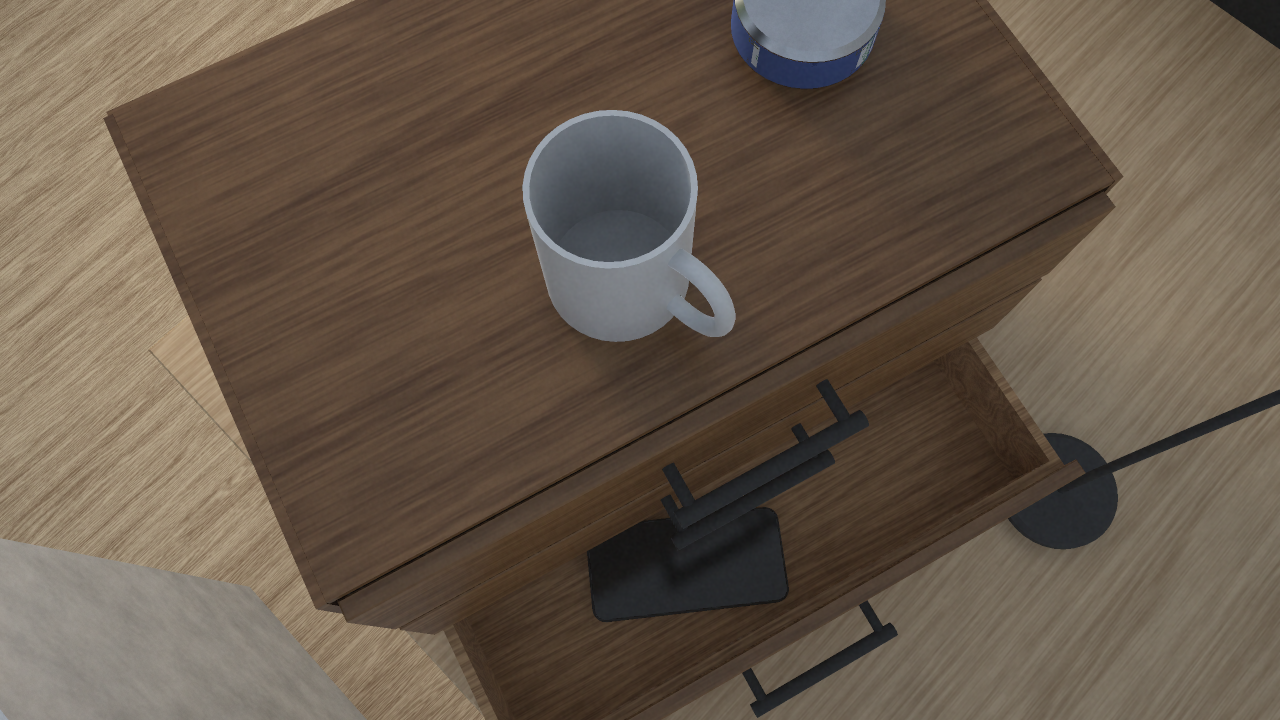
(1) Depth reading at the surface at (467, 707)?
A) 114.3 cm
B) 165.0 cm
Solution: B)
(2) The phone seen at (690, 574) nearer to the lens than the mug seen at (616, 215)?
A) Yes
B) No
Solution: B)
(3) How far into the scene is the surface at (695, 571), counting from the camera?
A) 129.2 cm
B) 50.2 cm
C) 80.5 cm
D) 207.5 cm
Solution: C)
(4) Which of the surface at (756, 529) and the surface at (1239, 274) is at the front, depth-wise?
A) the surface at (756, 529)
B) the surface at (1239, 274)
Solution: A)
